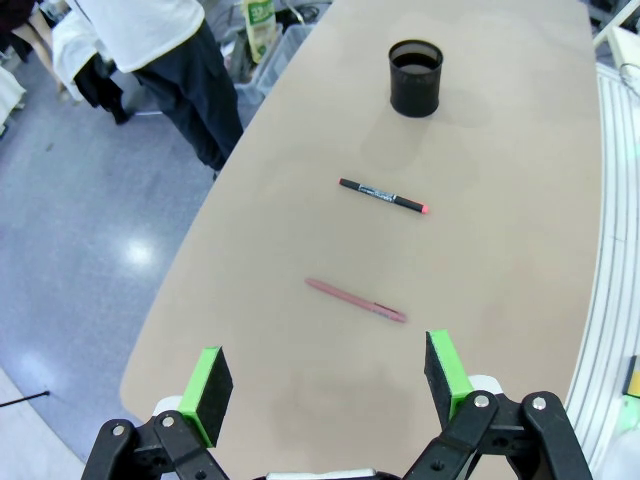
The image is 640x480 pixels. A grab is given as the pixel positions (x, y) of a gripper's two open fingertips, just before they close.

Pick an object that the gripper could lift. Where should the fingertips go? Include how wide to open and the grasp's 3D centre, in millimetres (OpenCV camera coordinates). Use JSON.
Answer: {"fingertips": [[386, 68], [444, 72]], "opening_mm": 90, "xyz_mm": [143, -269, 498]}

